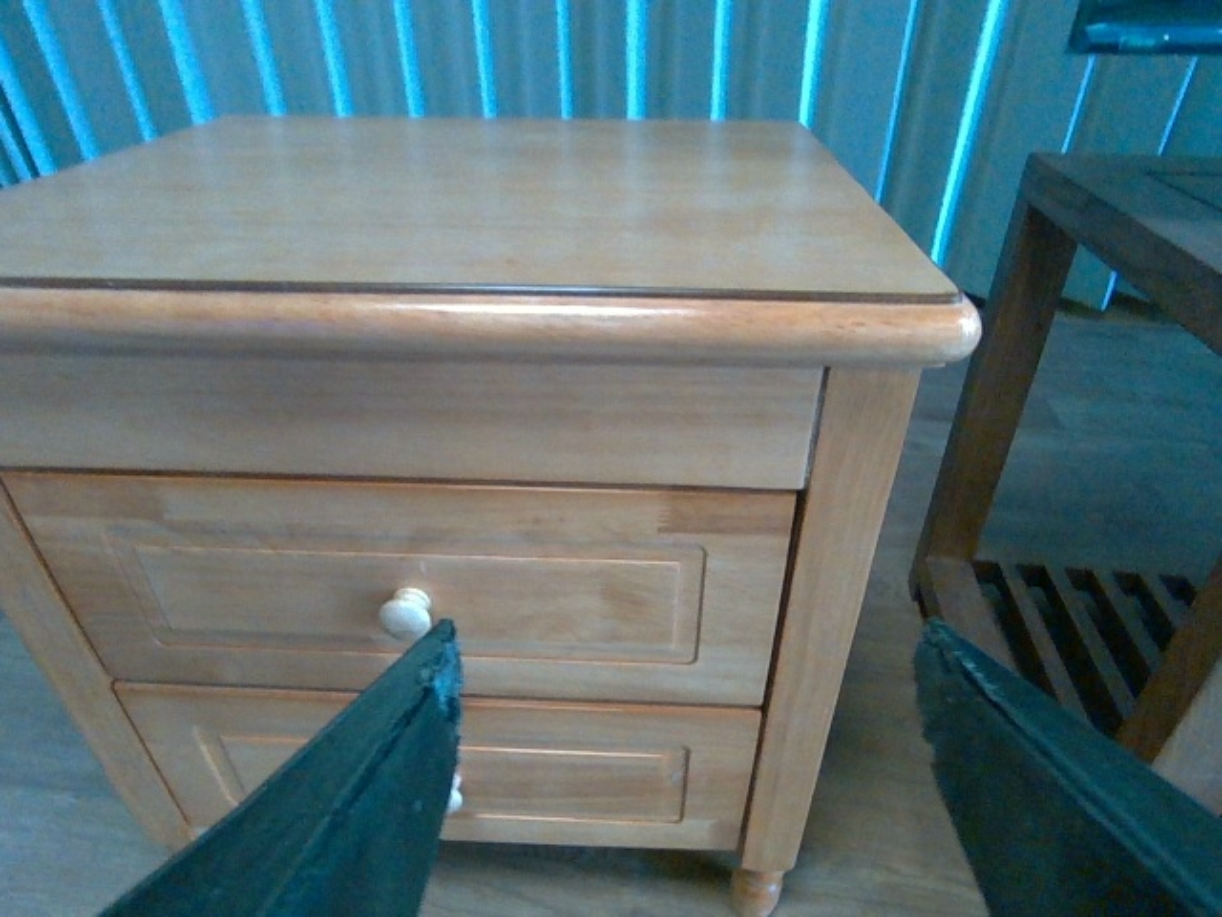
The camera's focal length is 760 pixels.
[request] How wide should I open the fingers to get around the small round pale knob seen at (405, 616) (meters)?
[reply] 0.025 meters
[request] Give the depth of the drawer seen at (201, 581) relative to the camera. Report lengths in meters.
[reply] 0.388 meters
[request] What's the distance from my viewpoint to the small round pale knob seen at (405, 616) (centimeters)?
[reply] 37.1 centimeters
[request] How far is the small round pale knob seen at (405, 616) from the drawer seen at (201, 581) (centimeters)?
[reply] 11.3 centimeters
